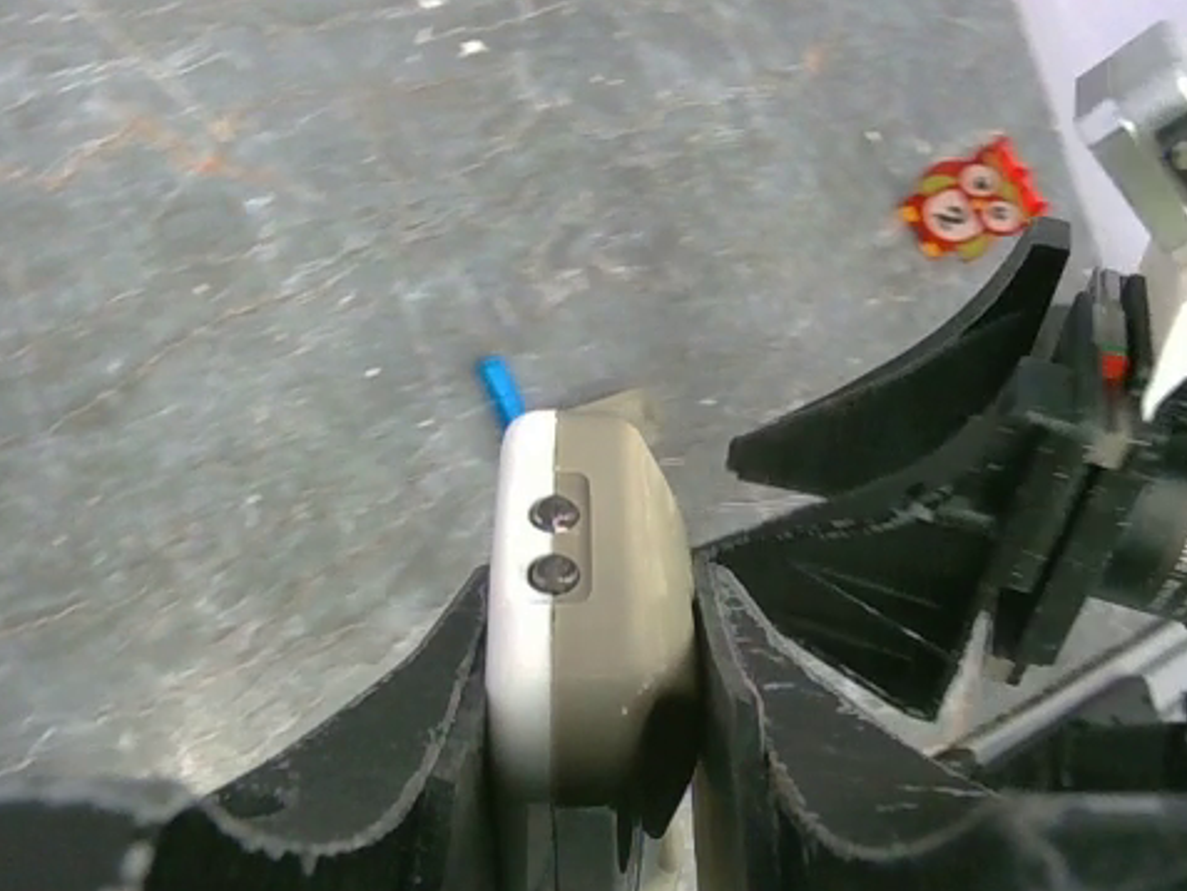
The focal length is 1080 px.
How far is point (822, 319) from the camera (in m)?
0.54
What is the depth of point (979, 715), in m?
0.55
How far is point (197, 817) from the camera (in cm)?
3.9
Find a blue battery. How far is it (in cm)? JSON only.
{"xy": [498, 379], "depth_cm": 40.4}
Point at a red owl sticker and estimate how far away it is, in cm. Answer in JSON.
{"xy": [974, 205], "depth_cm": 58.2}
